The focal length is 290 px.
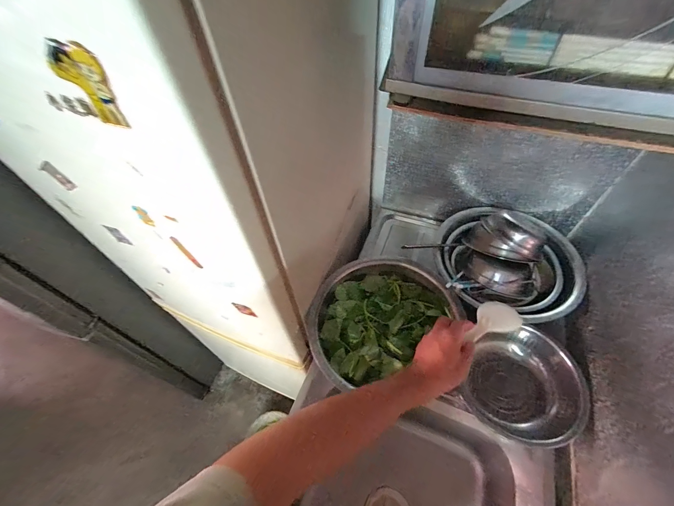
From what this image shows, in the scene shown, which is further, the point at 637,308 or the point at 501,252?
the point at 501,252

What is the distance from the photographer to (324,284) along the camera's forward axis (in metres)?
0.710

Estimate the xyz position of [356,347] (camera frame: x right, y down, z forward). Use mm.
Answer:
(43, 206, 635)

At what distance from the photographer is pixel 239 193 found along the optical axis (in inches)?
13.04

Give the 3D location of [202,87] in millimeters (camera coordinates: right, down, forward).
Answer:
(-113, -139, 244)

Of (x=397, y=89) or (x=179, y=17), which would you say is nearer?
(x=179, y=17)

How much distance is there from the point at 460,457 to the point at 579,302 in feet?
1.511

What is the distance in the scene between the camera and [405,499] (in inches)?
27.30

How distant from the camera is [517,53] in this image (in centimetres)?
30.5

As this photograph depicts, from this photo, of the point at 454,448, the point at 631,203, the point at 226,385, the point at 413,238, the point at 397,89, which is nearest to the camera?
the point at 397,89

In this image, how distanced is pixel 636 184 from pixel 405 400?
2.173 ft

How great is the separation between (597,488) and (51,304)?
1.459 metres

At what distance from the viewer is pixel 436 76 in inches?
12.89

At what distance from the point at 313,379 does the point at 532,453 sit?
45.3 centimetres

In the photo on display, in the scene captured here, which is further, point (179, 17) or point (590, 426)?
point (590, 426)

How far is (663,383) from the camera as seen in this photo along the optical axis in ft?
1.365

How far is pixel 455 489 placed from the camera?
2.225ft

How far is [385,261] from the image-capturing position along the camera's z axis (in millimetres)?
745

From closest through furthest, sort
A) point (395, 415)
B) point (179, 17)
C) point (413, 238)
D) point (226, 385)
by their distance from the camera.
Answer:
point (179, 17) → point (395, 415) → point (413, 238) → point (226, 385)

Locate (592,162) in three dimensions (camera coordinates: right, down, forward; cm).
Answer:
(57.9, -20.5, 65.7)

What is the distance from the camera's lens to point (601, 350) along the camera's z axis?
0.561m

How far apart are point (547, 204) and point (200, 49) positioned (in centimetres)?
85.6

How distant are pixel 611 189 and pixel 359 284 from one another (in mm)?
628
